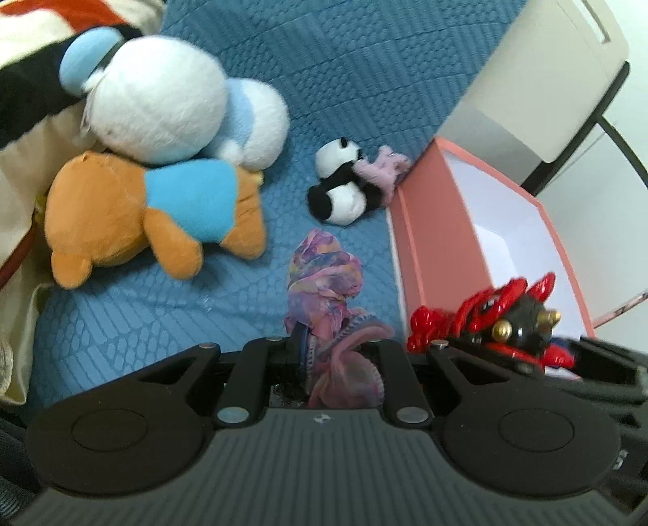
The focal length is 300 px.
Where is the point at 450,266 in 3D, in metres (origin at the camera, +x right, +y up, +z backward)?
(0.127, -0.004, -0.296)

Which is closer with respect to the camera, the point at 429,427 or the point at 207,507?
the point at 207,507

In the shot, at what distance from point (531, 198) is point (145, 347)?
0.632 m

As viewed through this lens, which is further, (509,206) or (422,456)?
(509,206)

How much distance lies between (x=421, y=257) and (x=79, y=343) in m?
0.368

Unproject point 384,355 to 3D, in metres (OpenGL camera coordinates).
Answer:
(0.018, -0.029, -0.092)

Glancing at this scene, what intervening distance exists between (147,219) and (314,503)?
0.733 feet

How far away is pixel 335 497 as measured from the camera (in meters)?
0.039

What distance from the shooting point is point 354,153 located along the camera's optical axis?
339 mm

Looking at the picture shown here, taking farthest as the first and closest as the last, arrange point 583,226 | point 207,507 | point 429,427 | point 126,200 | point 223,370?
point 583,226 > point 126,200 > point 223,370 > point 429,427 > point 207,507

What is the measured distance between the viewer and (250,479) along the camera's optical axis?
0.042 metres

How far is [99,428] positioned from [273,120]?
29.6 cm

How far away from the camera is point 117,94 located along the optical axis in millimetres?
156

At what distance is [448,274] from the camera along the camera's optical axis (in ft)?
0.971

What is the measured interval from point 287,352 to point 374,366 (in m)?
0.031

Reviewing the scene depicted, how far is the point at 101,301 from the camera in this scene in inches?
8.23

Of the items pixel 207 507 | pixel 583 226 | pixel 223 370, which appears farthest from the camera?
pixel 583 226

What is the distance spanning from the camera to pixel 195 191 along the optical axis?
217mm

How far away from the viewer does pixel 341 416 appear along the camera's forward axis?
6.1cm

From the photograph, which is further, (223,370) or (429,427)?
(223,370)

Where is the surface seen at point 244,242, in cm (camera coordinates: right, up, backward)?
(-6.8, 1.7, -24.6)

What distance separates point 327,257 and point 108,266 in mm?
212

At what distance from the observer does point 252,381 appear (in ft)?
0.247
